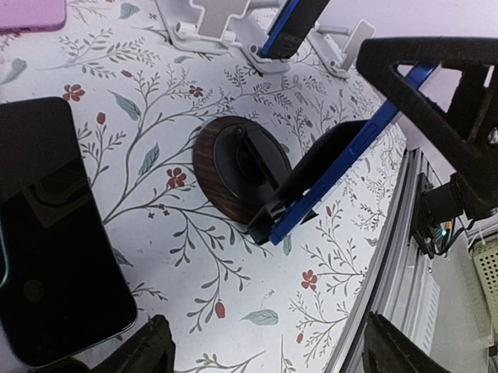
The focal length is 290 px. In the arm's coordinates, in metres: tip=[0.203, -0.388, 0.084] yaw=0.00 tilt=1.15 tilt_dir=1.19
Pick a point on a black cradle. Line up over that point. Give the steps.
Black cradle: pixel (221, 169)
Where the gripper would land: (182, 333)
Gap right in the image ≈ 0.010 m
Gap up in the image ≈ 0.110 m
Image right, in the arm's axes = (cos(yaw), sin(yaw)) = (cos(0.00), sin(0.00)) = (1.000, 0.000)
Image up, in the arm's axes = (-sin(yaw), cos(yaw)) = (0.000, 1.000)
Move = gap right * image right + gap up * image up = 0.010 * (1.000, 0.000) + 0.110 * (0.000, 1.000) = (0.010, 0.110) m
Target = tip + move = (0.203, -0.388) + (0.010, 0.110) = (0.213, -0.278) m
Length of the move = sqrt(0.010^2 + 0.110^2) = 0.110 m
Lined up before the move (within 0.02 m)? 0.110 >= 0.02, so no
